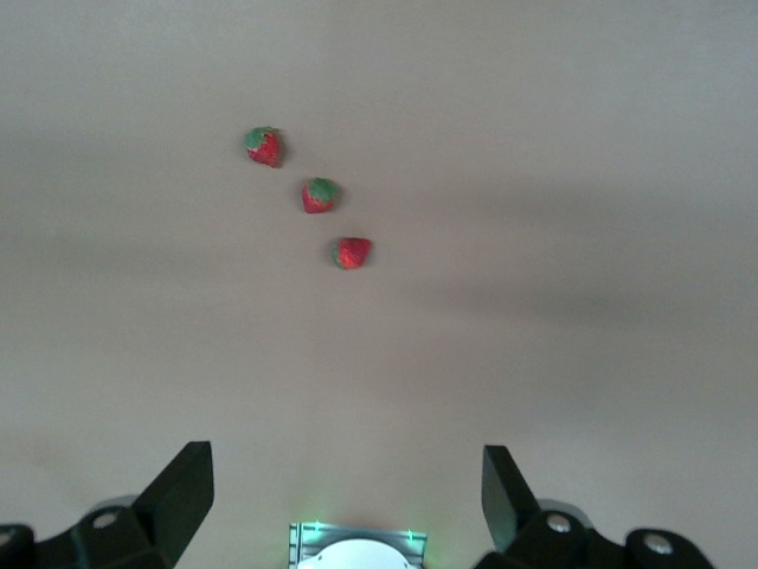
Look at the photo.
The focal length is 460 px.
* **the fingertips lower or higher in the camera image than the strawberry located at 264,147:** lower
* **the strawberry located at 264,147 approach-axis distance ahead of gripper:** 26 centimetres
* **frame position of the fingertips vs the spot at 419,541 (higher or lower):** higher
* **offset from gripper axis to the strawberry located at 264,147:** 9 centimetres left and 15 centimetres up
